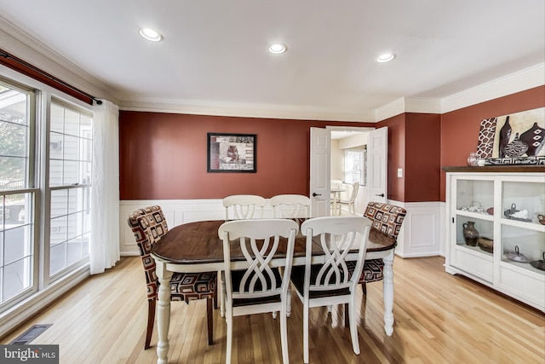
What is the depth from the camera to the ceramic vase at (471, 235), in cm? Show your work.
Edges: (470, 221), (471, 246)
Physical size across the view ≈ 30.3 cm
Size in pixels = √((471 - 470)² + (246 - 221)²) = 25 px
Focal length ≈ 230 px
Distance = focal length × physical size / size in pixels = 230 × 30.3 / 25 = 278.8 cm
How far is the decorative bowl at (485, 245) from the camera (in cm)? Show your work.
Edges: (486, 237), (486, 252)
Physical size across the view ≈ 16.4 cm
Size in pixels = 252 - 237 = 15 px
Distance = focal length × physical size / size in pixels = 230 × 16.4 / 15 = 251.5 cm
